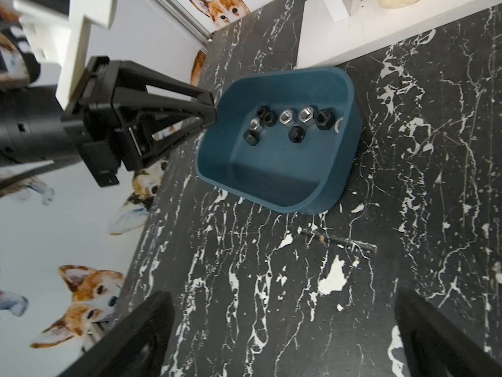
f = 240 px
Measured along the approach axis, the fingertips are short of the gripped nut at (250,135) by 310 millimetres.
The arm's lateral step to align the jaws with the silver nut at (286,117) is 1 millimetre left.
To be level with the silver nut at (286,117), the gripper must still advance 315 millimetres.
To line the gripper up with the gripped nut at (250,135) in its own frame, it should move 60 millimetres left and 51 millimetres down.
